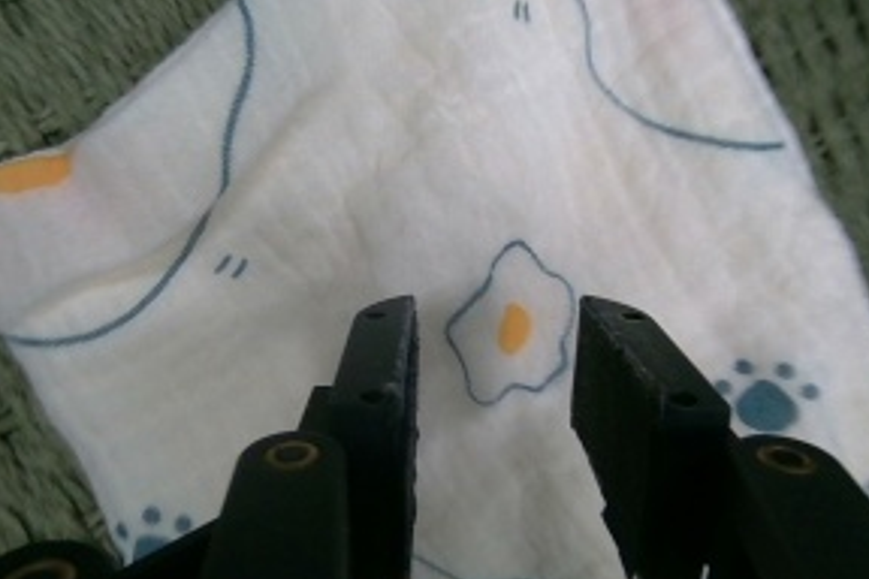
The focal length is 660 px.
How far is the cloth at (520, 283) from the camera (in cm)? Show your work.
Real size ≈ 15.0 cm
Edges: (111, 518), (789, 129)
Size in pixels = √((789 − 111)² + (518 − 129)²) = 782 px
Distance from the camera = focal length × real size / size in pixels = 660 × 15.0 / 782 = 12.7 cm
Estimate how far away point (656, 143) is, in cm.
12.8
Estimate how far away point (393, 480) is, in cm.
7.4
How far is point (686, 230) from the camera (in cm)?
13.0
